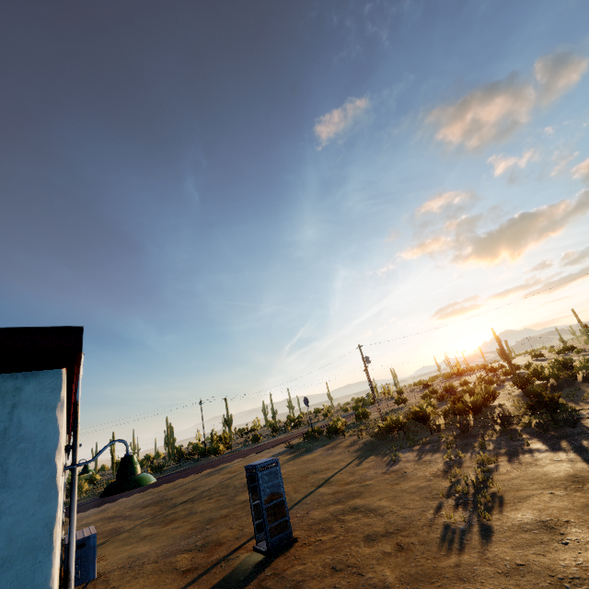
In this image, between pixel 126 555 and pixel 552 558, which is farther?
pixel 126 555

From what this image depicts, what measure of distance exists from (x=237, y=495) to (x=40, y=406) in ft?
68.3

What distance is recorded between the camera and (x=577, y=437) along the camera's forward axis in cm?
1378

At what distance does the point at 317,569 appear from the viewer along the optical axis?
328 inches

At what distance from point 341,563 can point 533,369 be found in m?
38.8

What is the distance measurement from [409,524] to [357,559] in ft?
7.84

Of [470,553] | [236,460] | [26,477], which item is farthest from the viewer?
[236,460]

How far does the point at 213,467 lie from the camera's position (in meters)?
31.6

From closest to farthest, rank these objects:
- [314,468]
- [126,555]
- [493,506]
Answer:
[493,506], [126,555], [314,468]

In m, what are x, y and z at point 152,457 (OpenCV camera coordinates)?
(-31.87, 36.61, 66.00)

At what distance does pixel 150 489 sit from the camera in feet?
92.3

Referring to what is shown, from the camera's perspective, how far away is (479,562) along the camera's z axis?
22.8ft

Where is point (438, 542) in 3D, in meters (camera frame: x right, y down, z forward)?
(4.02, 6.92, 8.21)

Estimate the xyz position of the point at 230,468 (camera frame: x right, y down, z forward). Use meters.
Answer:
(-6.17, 16.82, 28.41)

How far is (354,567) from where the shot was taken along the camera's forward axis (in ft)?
26.3

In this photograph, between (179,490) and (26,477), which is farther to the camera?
(179,490)

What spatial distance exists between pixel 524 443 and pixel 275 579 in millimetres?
13945

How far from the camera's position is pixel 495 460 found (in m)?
13.6

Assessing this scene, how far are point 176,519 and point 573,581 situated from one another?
1828 cm

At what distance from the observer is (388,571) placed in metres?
7.45

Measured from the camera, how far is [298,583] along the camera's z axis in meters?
7.86

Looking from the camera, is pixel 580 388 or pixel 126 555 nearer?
pixel 126 555

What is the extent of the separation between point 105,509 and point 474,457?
89.9ft
